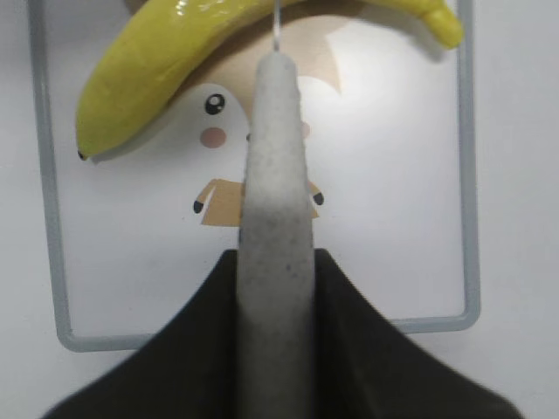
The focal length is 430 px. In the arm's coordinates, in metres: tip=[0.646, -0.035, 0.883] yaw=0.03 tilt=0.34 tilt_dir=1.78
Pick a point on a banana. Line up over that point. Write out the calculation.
Banana: pixel (171, 35)
Spot straight below the gripper: (277, 283)
Error right in the picture ≈ -0.049 m
Error up in the picture ≈ 0.089 m
Picture right, in the arm's axes = (cos(yaw), sin(yaw)) = (cos(0.03), sin(0.03)) = (1.000, 0.030)
Picture up, in the arm's axes = (-sin(yaw), cos(yaw)) = (-0.030, 1.000)
Move = error right · picture right + error up · picture up = -0.049 · (1.000, 0.030) + 0.089 · (-0.030, 1.000) = (-0.052, 0.088) m
Target = tip + move = (0.646, -0.035) + (-0.052, 0.088) = (0.594, 0.053) m
Distance to move = √((-0.052)² + 0.088²) = 0.102 m
Lined up to begin with (within 0.02 m)? 0.102 ≥ 0.02, so no
